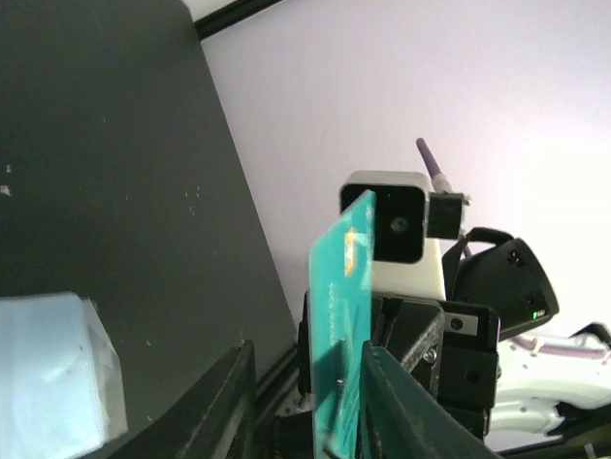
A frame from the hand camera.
(1) Find the distance between point (x=67, y=139) and the camera.
A) 170 mm
B) 321 mm
Solution: B)
(2) Along the viewing direction, how far away is point (x=402, y=245)?
A) 87 mm
B) 188 mm
Solution: B)
(3) Work out how far point (x=13, y=384) is from point (x=67, y=139).
A) 73 mm
B) 206 mm
C) 123 mm
Solution: B)
(4) For this image, is point (x=205, y=393) less than 27 mm away from the camera?
A) Yes
B) No
Solution: B)
(5) How far from the camera would you say point (x=16, y=271) is?
A) 512 mm
B) 237 mm
Solution: B)
